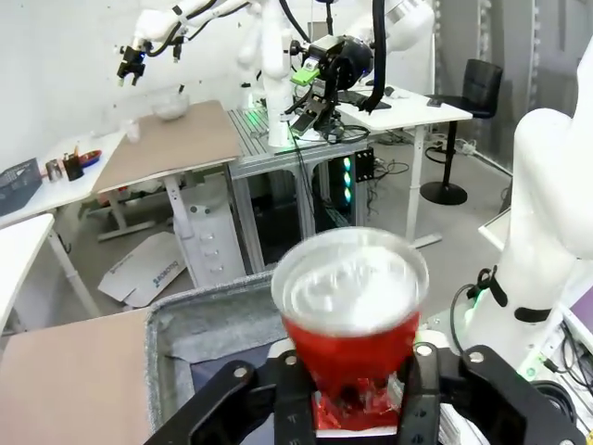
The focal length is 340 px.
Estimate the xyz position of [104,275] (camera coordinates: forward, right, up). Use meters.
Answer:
(1.770, -1.151, -0.288)

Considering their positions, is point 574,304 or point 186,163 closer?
point 574,304

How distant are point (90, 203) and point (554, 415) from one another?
302.1cm

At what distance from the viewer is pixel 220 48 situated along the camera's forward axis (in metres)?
2.407

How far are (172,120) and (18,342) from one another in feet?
5.233

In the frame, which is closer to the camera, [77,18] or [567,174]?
[567,174]

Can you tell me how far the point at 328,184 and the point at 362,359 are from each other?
1.943m

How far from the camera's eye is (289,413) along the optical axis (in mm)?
85

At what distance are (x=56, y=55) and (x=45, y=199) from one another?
180.1 centimetres

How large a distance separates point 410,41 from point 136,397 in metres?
0.663

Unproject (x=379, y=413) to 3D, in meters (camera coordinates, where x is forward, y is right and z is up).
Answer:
(0.101, 0.028, -0.064)

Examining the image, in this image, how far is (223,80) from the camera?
8.432 ft

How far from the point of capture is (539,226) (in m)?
0.317

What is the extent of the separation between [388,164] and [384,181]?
0.312 metres

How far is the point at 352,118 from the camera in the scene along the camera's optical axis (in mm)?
1510

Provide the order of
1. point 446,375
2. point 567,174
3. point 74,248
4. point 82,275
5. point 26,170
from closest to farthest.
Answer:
point 446,375
point 567,174
point 26,170
point 82,275
point 74,248

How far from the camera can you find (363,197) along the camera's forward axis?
5.010 ft

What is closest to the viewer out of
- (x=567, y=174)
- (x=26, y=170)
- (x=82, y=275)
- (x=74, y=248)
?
(x=567, y=174)

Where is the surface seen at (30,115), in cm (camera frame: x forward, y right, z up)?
(193.9, -210.0, 88.3)

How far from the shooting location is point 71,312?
155.7 cm

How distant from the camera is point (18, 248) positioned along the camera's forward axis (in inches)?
25.73

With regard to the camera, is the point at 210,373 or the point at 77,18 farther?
the point at 77,18

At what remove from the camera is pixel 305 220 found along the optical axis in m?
1.504
